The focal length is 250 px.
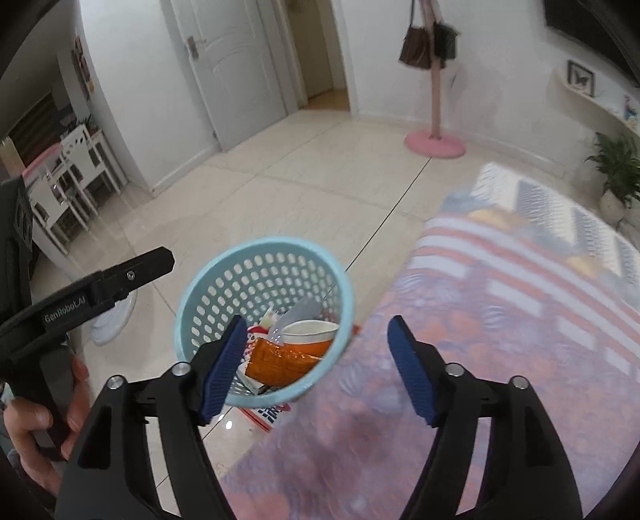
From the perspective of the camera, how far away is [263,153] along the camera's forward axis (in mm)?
1500

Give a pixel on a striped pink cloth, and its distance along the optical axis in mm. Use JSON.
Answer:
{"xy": [500, 320], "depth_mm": 180}

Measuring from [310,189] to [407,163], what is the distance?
516mm

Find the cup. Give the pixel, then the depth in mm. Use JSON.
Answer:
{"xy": [310, 332], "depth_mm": 383}

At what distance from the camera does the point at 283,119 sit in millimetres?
2011

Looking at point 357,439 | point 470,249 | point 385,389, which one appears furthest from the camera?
point 470,249

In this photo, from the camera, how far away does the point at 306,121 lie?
1.830m

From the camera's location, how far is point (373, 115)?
155.8 cm

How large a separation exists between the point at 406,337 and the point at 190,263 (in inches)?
39.71

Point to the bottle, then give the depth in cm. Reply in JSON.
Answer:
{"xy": [300, 312], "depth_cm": 43.9}

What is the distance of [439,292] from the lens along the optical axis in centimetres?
21.5

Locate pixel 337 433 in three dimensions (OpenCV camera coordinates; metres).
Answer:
(0.013, 0.132, 0.153)

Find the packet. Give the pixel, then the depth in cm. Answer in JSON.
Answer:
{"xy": [284, 362], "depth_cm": 34.1}

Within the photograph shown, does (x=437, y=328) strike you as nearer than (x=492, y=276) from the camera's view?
Yes

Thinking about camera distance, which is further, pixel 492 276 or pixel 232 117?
pixel 232 117

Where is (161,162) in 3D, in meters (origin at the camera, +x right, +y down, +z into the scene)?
(-1.142, -0.706, 1.417)

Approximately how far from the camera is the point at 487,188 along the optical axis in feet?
1.035

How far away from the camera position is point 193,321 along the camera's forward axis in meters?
0.354

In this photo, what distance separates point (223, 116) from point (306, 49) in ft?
4.992

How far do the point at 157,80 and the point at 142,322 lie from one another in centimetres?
155.5

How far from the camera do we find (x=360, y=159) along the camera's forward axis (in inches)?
47.72
